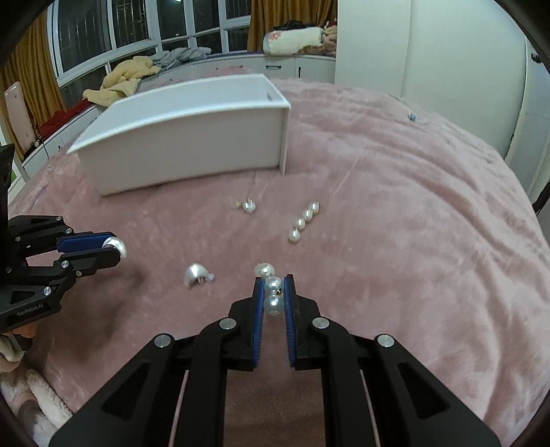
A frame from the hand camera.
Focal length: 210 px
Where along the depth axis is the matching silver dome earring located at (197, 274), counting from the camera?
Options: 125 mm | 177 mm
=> 177 mm
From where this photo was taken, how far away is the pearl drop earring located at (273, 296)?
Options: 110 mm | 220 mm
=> 110 mm
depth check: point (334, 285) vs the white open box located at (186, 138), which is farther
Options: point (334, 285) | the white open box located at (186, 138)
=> the white open box located at (186, 138)
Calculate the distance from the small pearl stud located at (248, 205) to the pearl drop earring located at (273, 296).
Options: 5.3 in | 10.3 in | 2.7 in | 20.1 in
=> 5.3 in
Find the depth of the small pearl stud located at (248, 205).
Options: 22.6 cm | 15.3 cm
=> 22.6 cm
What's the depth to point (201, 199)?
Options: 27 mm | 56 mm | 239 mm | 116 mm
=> 239 mm
